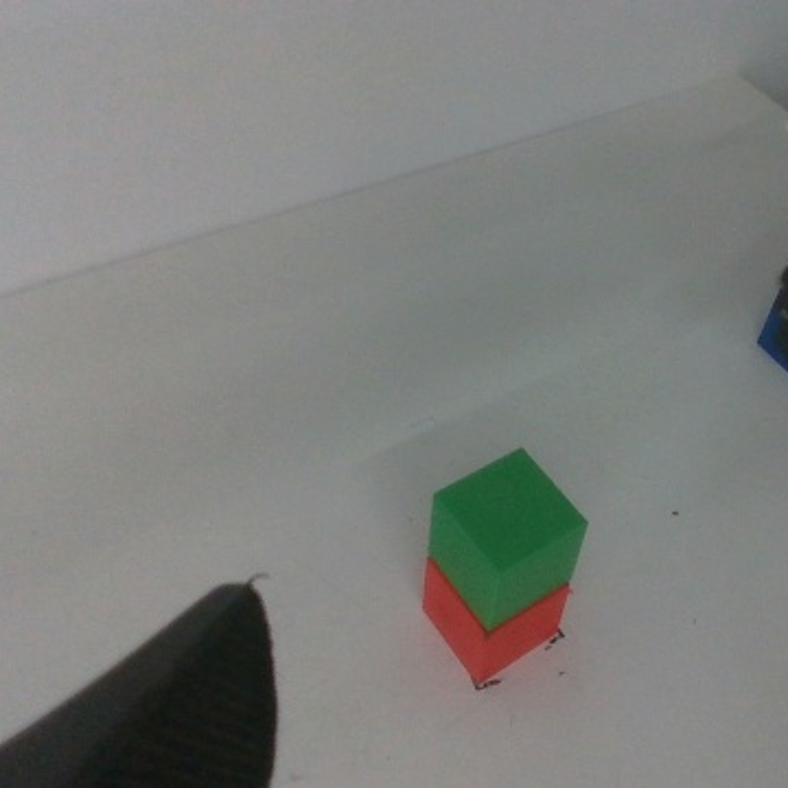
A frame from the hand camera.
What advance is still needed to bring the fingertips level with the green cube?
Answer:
282mm
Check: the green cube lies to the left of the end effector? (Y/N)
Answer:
Y
